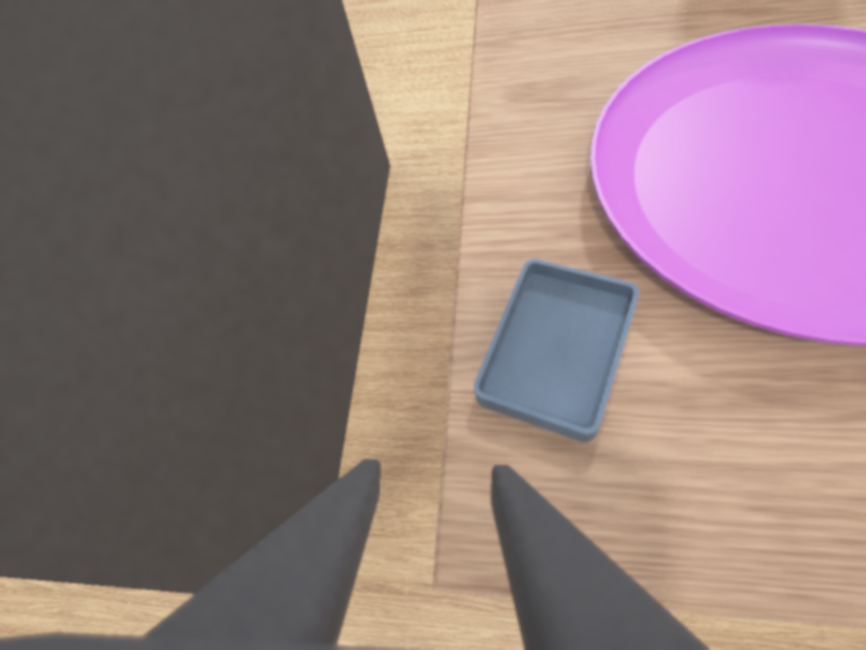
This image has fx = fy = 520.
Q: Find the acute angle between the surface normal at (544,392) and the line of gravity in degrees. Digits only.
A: 0
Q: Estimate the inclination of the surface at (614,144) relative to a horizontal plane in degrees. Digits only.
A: 26
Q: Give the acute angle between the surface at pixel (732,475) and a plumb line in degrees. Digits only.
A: 90
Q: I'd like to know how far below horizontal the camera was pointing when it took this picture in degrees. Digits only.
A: 59
